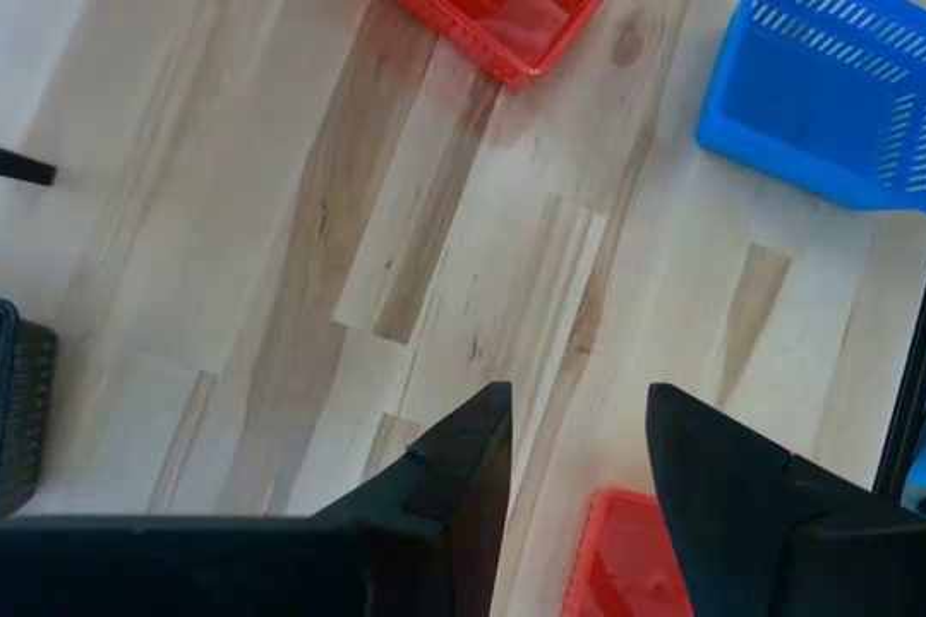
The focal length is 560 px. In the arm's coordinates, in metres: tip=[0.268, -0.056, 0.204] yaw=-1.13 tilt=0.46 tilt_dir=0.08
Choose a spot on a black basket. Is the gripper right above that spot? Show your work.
Black basket: at (23, 343)
Where the gripper would land: (492, 374)
Offset right in the picture ≈ -0.220 m
Offset up in the picture ≈ 0.017 m
Picture right, in the arm's axes = (cos(yaw), sin(yaw)) = (cos(-1.13), sin(-1.13)) = (0.427, -0.904)
Picture up, in the arm's axes = (-sin(yaw), cos(yaw)) = (0.904, 0.427)
Move = offset right × picture right + offset up × picture up = -0.220 × (0.427, -0.904) + 0.017 × (0.904, 0.427) = (-0.079, 0.206) m
Goal = tip + move = (0.268, -0.056) + (-0.079, 0.206) = (0.189, 0.150) m
Distance to move = √((-0.079)² + 0.206²) = 0.221 m
Lined up (within 0.02 m)? 0.221 ≥ 0.02, so no
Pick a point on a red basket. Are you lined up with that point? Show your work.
Red basket: at (628, 581)
Where the gripper would land: (492, 374)
Offset right in the picture ≈ 0.082 m
Offset up in the picture ≈ -0.125 m
Picture right, in the arm's axes = (cos(yaw), sin(yaw)) = (cos(-1.13), sin(-1.13)) = (0.427, -0.904)
Picture up, in the arm's axes = (-sin(yaw), cos(yaw)) = (0.904, 0.427)
Move = offset right × picture right + offset up × picture up = 0.082 × (0.427, -0.904) + (-0.125) × (0.904, 0.427) = (-0.078, -0.128) m
Goal = tip + move = (0.268, -0.056) + (-0.078, -0.128) = (0.190, -0.184) m
Distance to move = √((-0.078)² + (-0.128)²) = 0.150 m
Lined up (within 0.02 m)? 0.150 ≥ 0.02, so no
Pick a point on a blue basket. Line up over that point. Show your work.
Blue basket: at (837, 108)
Where the gripper would land: (492, 374)
Offset right in the picture ≈ 0.234 m
Offset up in the picture ≈ 0.180 m
Picture right, in the arm's axes = (cos(yaw), sin(yaw)) = (cos(-1.13), sin(-1.13)) = (0.427, -0.904)
Picture up, in the arm's axes = (-sin(yaw), cos(yaw)) = (0.904, 0.427)
Move = offset right × picture right + offset up × picture up = 0.234 × (0.427, -0.904) + 0.180 × (0.904, 0.427) = (0.263, -0.135) m
Goal = tip + move = (0.268, -0.056) + (0.263, -0.135) = (0.531, -0.191) m
Distance to move = √(0.263² + (-0.135)²) = 0.296 m
Lined up already (within 0.02 m)? 0.296 ≥ 0.02, so no
